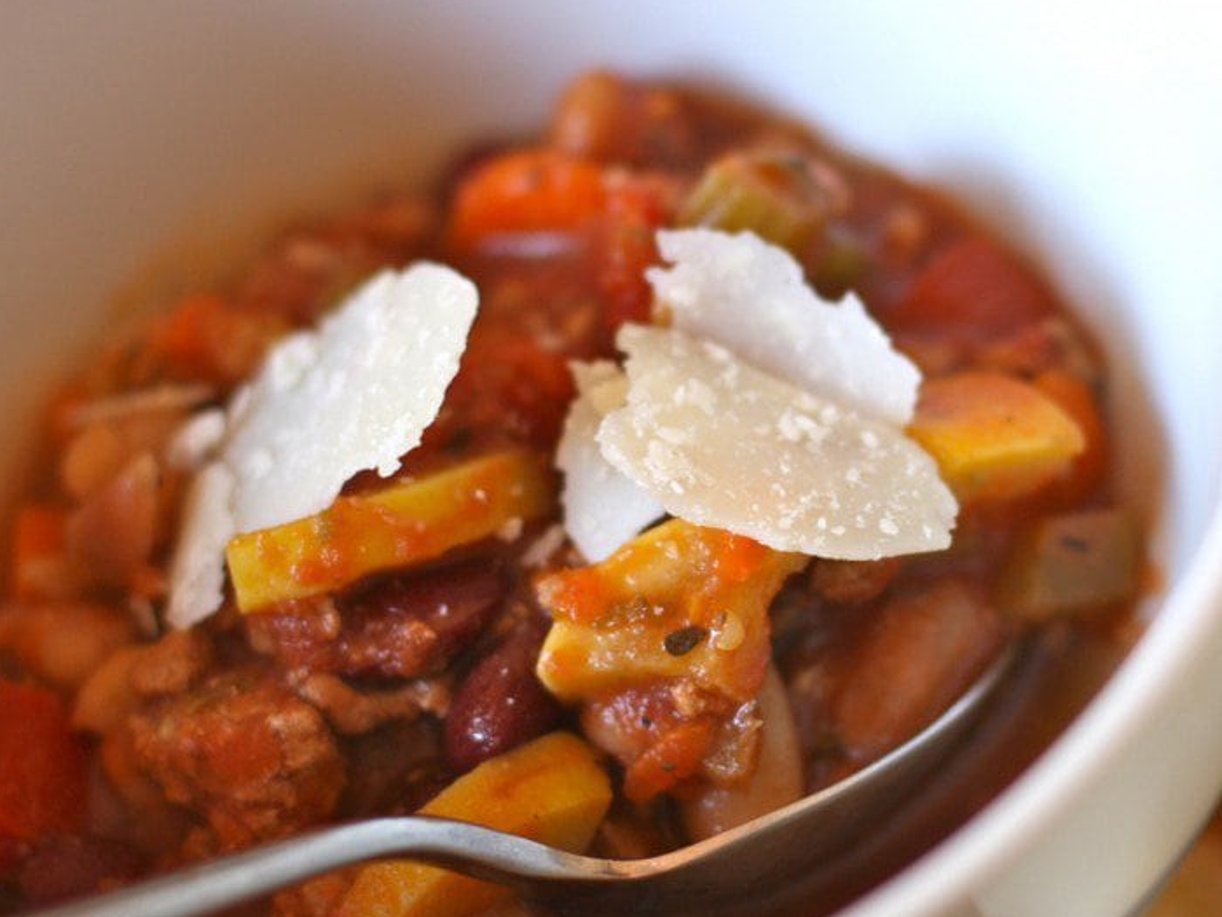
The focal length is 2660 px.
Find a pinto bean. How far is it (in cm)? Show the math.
Position in the image: (910, 666)
Opposite edges: (837, 741), (981, 591)
Size in the image = √((981 − 837)² + (741 − 591)²) = 208 px
Real size ≈ 1.6 cm
Distance from the camera = focal length × real size ÷ size in the image = 2660 × 1.6 ÷ 208 = 20.5 cm
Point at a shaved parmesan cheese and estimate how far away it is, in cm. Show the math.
Position in the image: (767, 456)
Opposite edges: (627, 395), (950, 531)
Size in the image = √((950 − 627)² + (531 − 395)²) = 350 px
Real size ≈ 2.5 cm
Distance from the camera = focal length × real size ÷ size in the image = 2660 × 2.5 ÷ 350 = 19.0 cm
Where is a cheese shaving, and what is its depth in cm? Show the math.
Position in the image: (316, 418)
Opposite edges: (166, 619), (459, 276)
Size in the image = √((459 − 166)² + (619 − 276)²) = 451 px
Real size ≈ 3.4 cm
Distance from the camera = focal length × real size ÷ size in the image = 2660 × 3.4 ÷ 451 = 20.1 cm
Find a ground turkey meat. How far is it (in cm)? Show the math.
Position in the image: (241, 758)
Opposite edges: (130, 722), (341, 790)
Size in the image = √((341 − 130)² + (790 − 722)²) = 222 px
Real size ≈ 1.6 cm
Distance from the camera = focal length × real size ÷ size in the image = 2660 × 1.6 ÷ 222 = 19.2 cm
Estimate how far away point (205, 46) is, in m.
0.224
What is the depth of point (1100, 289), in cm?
21.7
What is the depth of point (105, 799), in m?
0.201
